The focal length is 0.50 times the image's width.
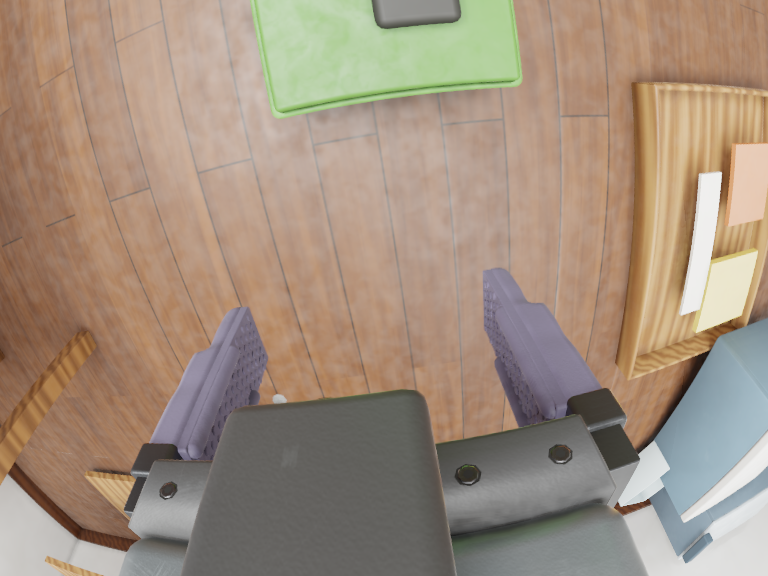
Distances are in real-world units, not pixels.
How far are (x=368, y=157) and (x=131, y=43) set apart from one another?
0.59 meters

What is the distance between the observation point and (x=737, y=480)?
2.646 feet

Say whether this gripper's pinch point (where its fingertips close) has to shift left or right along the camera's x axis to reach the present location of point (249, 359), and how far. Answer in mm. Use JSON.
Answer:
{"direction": "left", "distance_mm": 46}

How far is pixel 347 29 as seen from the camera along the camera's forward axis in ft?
1.46

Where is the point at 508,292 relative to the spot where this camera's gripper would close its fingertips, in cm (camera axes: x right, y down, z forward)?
(5.0, -1.0, -2.7)

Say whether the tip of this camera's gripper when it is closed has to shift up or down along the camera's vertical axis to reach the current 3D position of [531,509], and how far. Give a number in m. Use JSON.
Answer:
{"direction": "down", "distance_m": 0.025}

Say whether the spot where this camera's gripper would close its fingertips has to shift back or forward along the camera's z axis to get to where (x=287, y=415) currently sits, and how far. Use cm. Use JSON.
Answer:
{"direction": "back", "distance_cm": 10.5}

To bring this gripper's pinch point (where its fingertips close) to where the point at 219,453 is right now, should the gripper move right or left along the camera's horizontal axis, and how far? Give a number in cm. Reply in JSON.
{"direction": "left", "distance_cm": 1.7}

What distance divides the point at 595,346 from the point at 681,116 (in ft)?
2.24

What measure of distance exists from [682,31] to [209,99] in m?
1.10

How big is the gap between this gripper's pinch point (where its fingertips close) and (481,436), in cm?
9.3

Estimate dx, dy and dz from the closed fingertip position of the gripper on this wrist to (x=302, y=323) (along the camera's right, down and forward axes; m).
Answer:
(-0.193, 0.075, 0.772)

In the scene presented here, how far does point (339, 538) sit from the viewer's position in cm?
3.5

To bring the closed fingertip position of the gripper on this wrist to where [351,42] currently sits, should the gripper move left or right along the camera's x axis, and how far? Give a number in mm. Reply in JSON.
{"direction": "left", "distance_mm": 38}

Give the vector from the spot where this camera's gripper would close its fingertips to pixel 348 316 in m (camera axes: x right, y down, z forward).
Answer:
(-0.079, 0.056, 0.767)

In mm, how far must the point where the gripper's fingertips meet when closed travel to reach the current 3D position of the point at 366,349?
830

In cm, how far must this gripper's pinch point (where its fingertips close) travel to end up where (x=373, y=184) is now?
65.5

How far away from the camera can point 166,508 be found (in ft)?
0.20

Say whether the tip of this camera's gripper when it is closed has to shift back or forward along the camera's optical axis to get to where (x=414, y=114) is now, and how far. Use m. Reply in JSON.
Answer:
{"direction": "forward", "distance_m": 0.548}

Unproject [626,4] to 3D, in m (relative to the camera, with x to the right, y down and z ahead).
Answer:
(0.534, -0.624, 0.571)
